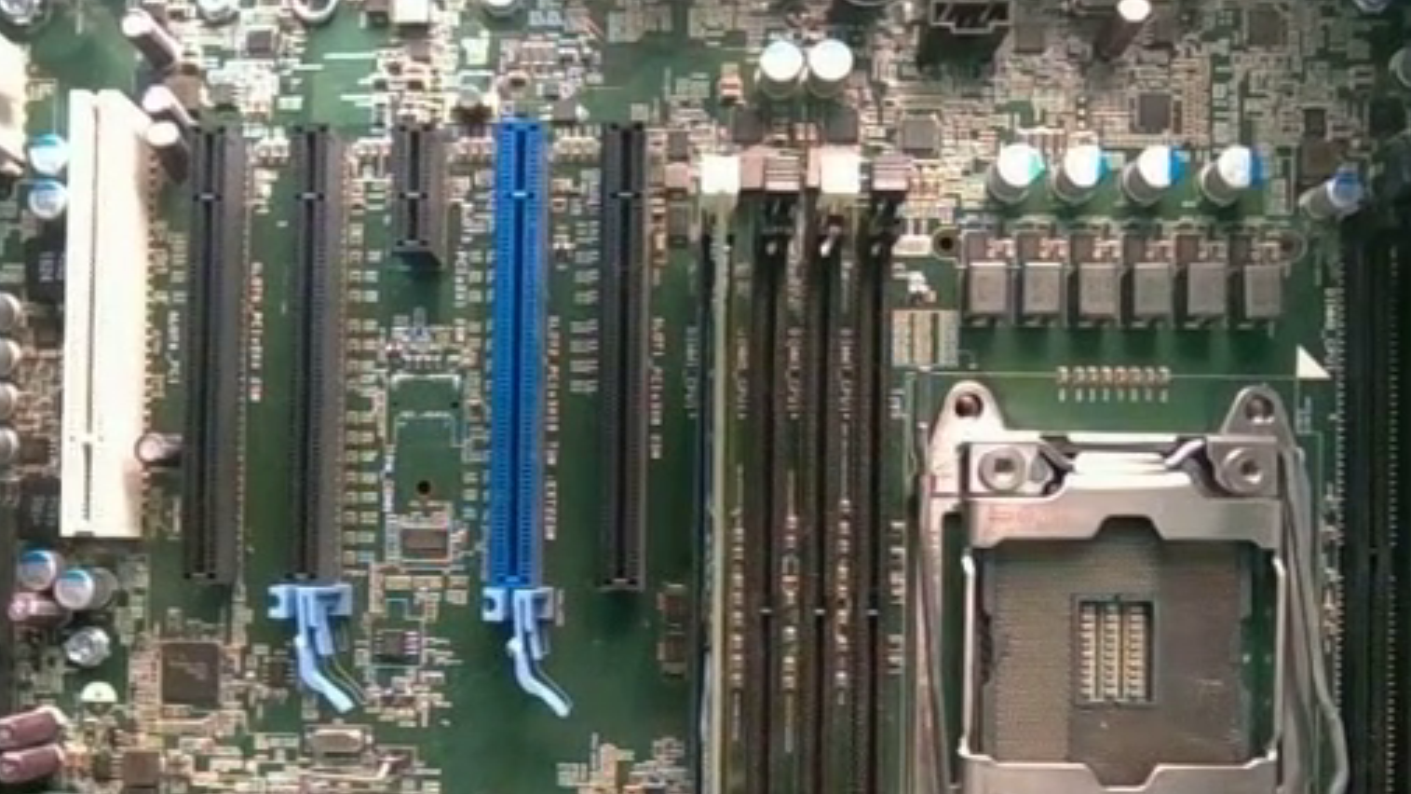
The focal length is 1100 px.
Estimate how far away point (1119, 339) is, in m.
0.21
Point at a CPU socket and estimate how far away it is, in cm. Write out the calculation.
Location: (1119, 644)
Edges: (917, 650), (1317, 654)
Span in the image = √((1317 - 917)² + (654 - 650)²) = 400 px
True span ≈ 7.7 cm
Depth = focal length · true span / span in the image = 1100 · 7.7 / 400 = 21.2 cm
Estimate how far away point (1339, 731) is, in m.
0.20
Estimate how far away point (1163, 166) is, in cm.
20.7
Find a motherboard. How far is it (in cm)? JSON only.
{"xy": [490, 476], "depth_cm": 21.3}
